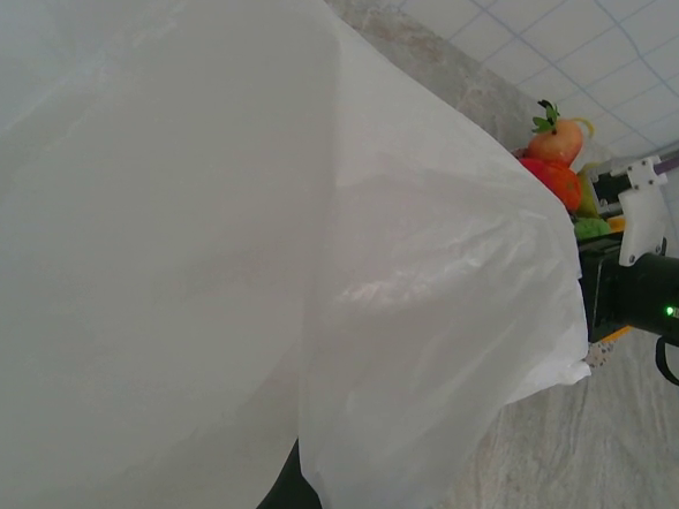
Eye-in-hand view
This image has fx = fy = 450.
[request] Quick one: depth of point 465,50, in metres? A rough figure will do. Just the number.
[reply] 0.56
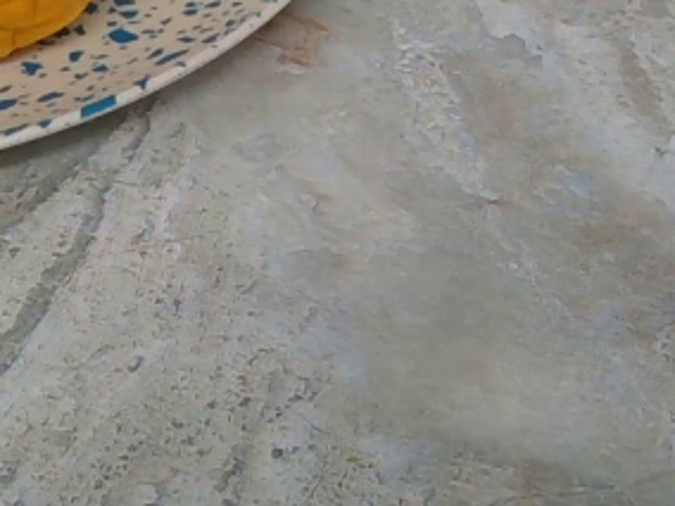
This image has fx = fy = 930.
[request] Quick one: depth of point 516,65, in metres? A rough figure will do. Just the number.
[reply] 0.22
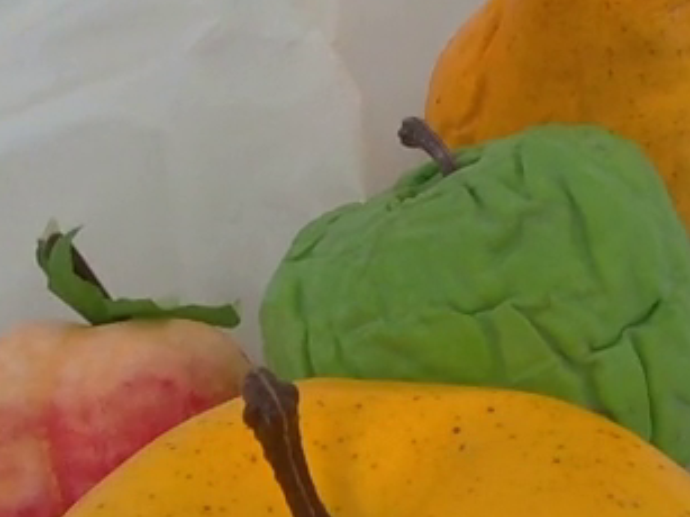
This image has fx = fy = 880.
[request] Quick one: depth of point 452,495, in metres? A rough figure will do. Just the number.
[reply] 0.08
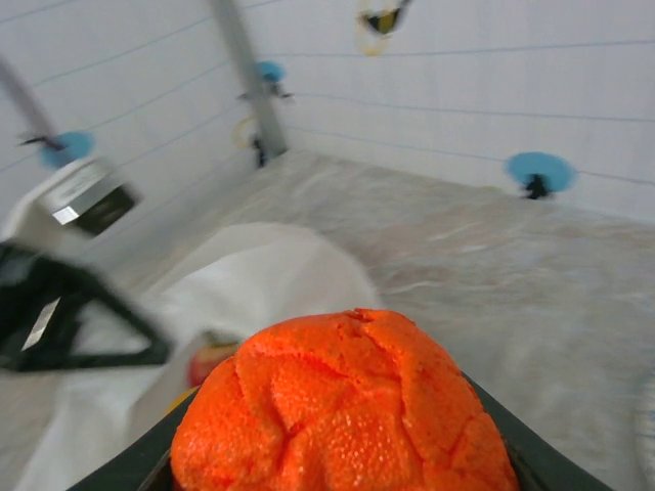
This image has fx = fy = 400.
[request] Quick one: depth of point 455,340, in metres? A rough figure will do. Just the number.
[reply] 0.41
